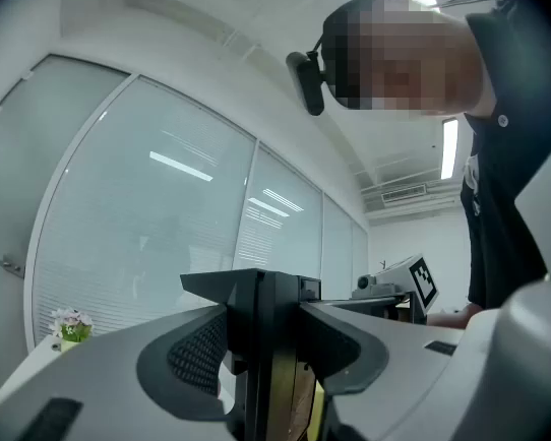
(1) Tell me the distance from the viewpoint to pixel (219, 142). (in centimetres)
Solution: 97.6 centimetres
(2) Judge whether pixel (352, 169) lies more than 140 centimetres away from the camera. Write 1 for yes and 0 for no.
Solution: 1
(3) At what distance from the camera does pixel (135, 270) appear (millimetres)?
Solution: 537 millimetres
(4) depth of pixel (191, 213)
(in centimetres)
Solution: 78.0 centimetres
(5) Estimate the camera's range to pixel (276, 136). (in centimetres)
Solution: 139.4 centimetres
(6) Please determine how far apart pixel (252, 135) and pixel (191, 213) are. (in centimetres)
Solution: 83.6 centimetres
